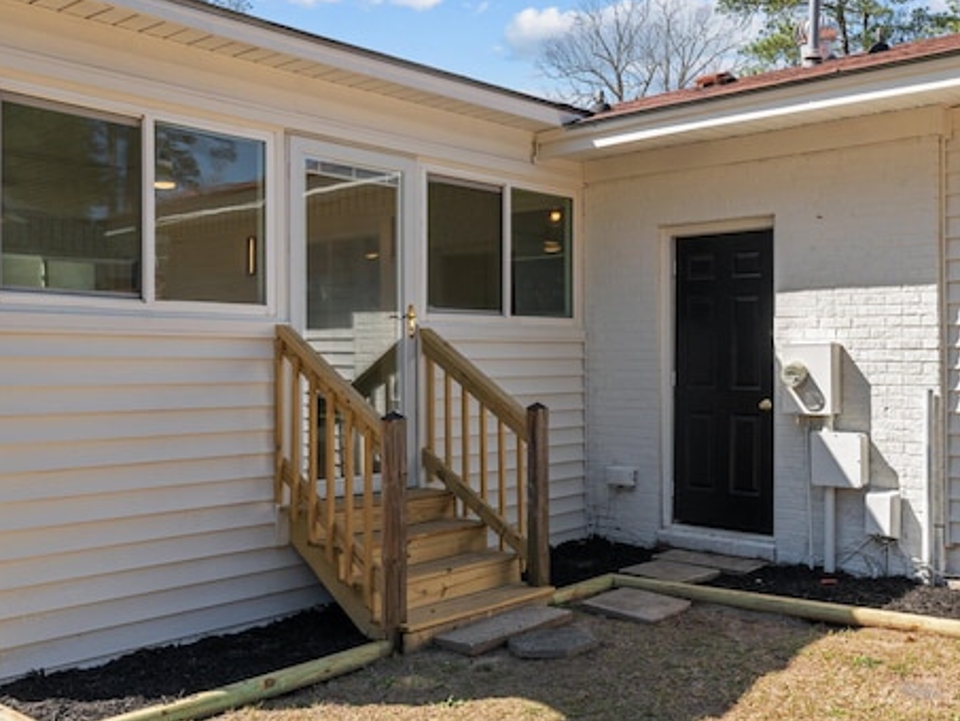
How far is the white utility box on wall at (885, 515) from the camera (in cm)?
558.2
